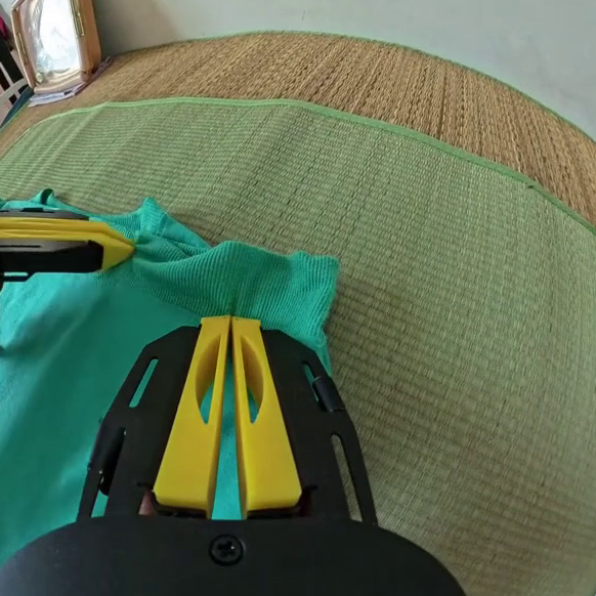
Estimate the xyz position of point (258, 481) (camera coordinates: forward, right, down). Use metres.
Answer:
(0.058, -0.007, 0.043)

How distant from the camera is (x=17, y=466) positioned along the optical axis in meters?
0.134

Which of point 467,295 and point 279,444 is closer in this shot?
point 279,444

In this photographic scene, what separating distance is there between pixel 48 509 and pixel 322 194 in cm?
34.7

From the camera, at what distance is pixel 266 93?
32.1 centimetres

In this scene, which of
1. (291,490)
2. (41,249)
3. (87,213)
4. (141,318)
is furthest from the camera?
(87,213)

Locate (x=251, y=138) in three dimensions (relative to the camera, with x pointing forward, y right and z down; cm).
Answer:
(27.4, -4.1, -16.6)

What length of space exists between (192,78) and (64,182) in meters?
0.258

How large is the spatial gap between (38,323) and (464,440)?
1.147 feet

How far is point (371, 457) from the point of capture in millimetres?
154

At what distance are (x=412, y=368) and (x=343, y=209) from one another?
13.2cm

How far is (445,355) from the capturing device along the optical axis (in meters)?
0.180

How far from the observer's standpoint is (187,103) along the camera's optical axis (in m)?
0.323

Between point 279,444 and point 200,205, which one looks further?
point 200,205

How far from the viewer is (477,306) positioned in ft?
0.631

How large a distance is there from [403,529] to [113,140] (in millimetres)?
507

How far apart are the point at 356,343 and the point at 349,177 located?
0.487 feet

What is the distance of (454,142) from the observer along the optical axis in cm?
27.4

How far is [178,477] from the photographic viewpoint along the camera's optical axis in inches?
2.11

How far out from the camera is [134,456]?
5.5cm

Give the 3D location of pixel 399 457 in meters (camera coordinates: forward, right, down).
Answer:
(0.153, 0.066, 0.091)

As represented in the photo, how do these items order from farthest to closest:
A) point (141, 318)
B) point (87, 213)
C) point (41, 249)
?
point (87, 213) → point (141, 318) → point (41, 249)

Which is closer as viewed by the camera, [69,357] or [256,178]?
[69,357]
